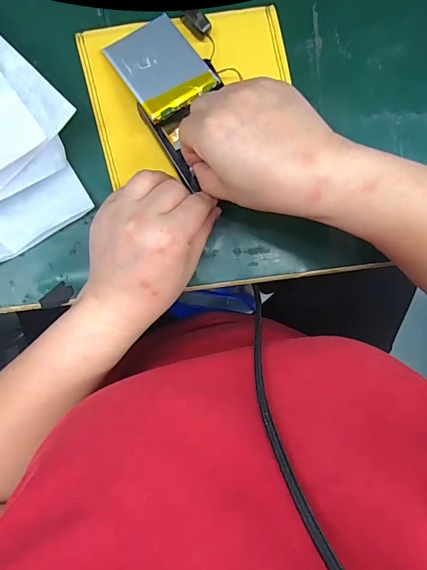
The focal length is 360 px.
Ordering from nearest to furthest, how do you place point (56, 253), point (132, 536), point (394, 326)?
point (132, 536), point (56, 253), point (394, 326)

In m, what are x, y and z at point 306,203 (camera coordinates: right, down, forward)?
(0.060, -0.052, 0.232)

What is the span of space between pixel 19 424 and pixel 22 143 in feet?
0.658

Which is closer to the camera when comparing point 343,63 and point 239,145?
point 239,145

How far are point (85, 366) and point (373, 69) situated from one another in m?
0.362

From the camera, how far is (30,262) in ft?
0.990

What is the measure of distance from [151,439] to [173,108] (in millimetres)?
237

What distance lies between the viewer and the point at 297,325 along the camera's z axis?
541 mm

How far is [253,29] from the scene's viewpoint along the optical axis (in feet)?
1.030

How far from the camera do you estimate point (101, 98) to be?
0.301 metres

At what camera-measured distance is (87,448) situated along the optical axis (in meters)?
0.202

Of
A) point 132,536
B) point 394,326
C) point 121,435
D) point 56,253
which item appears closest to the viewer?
point 132,536

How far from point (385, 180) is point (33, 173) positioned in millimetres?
249

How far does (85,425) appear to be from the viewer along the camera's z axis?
217mm

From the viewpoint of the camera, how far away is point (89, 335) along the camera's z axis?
269 millimetres

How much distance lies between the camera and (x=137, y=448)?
19.5 cm

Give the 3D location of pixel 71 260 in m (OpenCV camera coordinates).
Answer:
(-0.118, -0.020, 0.303)

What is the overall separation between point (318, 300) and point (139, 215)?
353 millimetres

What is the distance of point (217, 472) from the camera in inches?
7.14

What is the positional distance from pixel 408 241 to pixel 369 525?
0.539ft

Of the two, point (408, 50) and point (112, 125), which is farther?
point (408, 50)

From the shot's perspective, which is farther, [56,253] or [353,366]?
[56,253]

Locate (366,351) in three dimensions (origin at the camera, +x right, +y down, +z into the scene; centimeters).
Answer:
(10.4, 4.5, 24.7)
